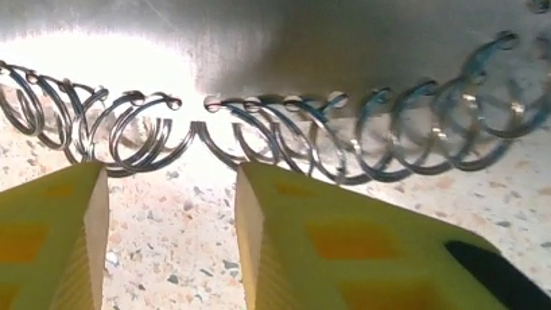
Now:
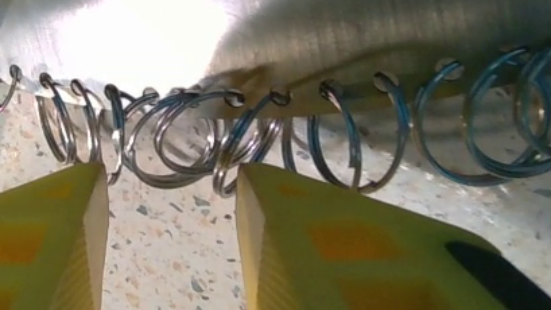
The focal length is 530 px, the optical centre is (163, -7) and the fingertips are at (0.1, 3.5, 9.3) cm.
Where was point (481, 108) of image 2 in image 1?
[402, 124]
